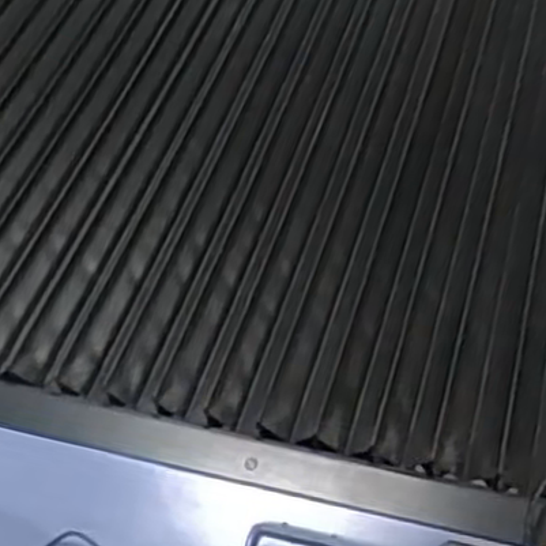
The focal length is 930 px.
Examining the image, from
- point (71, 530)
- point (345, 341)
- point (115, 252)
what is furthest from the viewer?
point (115, 252)

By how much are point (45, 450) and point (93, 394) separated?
0.187 ft

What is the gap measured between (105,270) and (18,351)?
0.105 m

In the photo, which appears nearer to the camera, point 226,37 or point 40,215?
point 40,215

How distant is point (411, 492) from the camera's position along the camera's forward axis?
0.652 m

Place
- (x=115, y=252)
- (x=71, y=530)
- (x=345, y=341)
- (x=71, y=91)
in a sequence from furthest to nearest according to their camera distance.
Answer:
(x=71, y=91)
(x=115, y=252)
(x=345, y=341)
(x=71, y=530)

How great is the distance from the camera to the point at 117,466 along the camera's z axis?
68.7 cm

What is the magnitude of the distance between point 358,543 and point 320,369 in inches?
5.72

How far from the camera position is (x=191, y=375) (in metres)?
0.739

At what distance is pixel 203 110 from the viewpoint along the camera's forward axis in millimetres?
927

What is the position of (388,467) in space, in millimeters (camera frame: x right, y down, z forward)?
(83, 140, 668)

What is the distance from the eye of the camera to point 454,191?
859mm

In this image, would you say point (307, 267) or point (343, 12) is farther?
point (343, 12)

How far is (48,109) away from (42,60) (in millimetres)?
91

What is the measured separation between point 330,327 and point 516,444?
6.80 inches

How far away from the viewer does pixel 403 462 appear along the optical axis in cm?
67.1

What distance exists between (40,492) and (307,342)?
0.230m

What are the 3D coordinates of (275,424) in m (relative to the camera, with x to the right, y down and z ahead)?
(0.002, 0.112, 0.696)

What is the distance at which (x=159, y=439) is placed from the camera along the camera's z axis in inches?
27.42

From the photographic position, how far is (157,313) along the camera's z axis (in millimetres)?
784

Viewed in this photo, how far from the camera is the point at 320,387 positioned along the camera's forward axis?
716 mm

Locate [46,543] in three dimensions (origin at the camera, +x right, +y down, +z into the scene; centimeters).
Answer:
(-15.6, 18.8, 65.7)
